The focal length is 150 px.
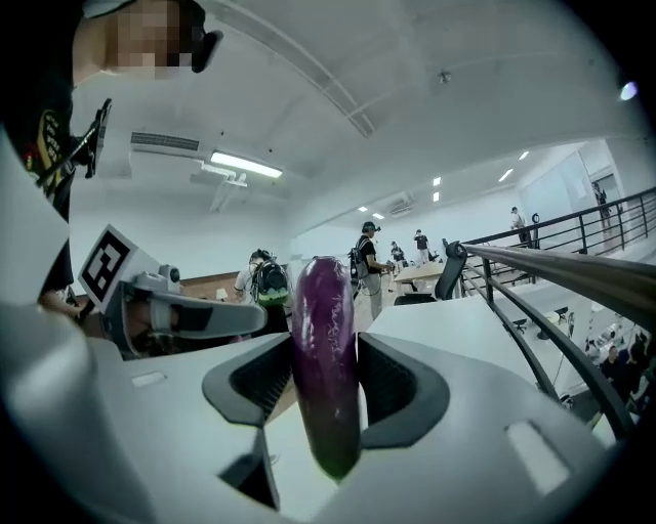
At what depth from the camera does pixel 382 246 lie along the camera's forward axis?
7.264 metres

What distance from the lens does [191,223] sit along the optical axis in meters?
2.383

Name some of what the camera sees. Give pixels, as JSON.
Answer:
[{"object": "eggplant", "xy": [324, 337]}]

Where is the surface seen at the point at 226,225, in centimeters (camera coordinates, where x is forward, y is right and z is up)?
(291.7, -220.4, 73.4)

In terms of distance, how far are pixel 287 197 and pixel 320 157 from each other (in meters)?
1.378

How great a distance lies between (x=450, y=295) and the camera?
1.244m

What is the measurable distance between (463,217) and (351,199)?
5.513m

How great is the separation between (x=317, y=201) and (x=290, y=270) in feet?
6.131

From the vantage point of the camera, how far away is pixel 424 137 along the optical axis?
1.931 m

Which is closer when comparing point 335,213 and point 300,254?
point 335,213

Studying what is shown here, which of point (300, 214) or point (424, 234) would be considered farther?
point (424, 234)

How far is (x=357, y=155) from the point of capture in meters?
2.625

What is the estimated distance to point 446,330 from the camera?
51.7 cm

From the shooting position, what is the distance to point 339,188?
2.976 meters

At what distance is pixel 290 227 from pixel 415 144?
3325mm

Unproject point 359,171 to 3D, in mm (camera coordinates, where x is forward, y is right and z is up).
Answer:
(2685, 573, 1688)

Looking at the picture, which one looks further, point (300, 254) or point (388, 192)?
point (300, 254)

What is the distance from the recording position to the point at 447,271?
1.400 metres
